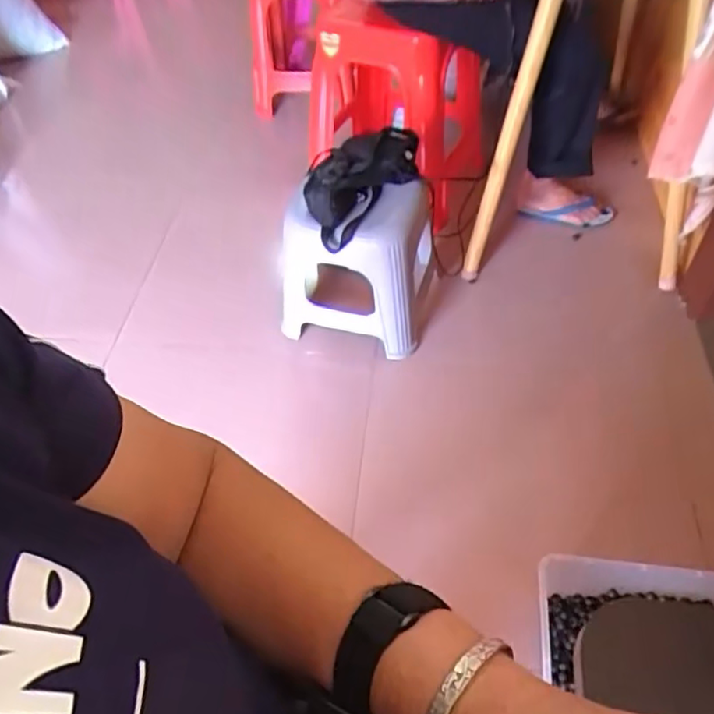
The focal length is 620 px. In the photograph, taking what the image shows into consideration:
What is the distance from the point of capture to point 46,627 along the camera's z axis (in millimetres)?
189

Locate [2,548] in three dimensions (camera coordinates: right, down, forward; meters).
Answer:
(-0.108, 0.058, 0.190)

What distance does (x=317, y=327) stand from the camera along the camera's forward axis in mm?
1349

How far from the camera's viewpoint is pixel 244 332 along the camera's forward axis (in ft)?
4.887

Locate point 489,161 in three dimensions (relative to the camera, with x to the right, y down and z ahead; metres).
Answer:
(0.285, -0.419, 1.333)

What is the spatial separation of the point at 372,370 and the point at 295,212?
15.12 inches

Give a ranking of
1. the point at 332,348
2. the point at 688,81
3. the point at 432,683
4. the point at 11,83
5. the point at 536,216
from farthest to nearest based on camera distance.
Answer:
the point at 11,83, the point at 536,216, the point at 332,348, the point at 688,81, the point at 432,683

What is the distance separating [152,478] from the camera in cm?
30.9

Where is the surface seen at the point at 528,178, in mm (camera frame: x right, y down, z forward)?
(425, -443, 1545)

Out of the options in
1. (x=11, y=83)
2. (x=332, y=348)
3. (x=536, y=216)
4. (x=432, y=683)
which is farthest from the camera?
(x=11, y=83)

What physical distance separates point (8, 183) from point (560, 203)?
150.2 cm

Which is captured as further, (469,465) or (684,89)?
(469,465)

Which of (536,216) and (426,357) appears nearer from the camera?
(426,357)

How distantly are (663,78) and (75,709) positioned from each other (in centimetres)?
203.7

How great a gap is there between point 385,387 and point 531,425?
0.348 m

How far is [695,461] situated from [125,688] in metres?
1.415

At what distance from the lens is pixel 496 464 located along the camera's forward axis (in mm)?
1430

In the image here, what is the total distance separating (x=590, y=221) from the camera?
1.641 meters

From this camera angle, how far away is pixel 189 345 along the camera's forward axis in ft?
5.293

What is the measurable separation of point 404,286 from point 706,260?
67.5 centimetres

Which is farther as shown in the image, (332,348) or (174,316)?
(174,316)

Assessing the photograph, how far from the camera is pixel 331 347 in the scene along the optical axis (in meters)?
1.369

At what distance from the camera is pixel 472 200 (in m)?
1.422
